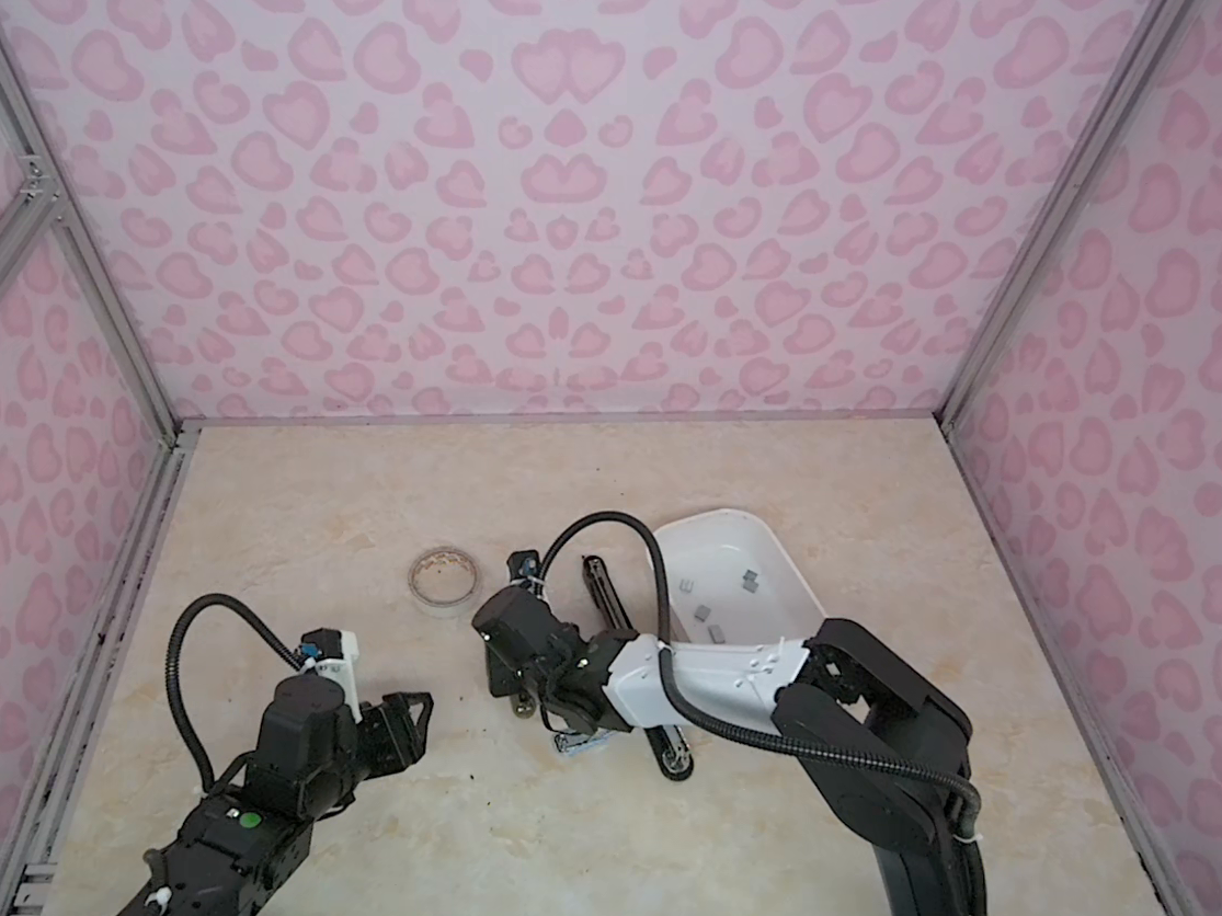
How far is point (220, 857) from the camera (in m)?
0.582
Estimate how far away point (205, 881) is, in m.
0.562
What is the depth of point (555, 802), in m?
0.876
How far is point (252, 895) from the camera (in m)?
0.590
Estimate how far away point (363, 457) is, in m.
1.199
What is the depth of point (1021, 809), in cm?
86.6
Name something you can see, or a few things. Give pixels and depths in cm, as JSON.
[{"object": "clear tape roll", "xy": [442, 575], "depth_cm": 105.6}]
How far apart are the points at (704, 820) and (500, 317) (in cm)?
68.1
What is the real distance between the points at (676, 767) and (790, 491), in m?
0.448
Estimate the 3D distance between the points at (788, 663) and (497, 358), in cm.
73.4
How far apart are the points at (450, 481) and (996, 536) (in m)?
0.771
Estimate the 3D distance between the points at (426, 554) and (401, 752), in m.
0.348
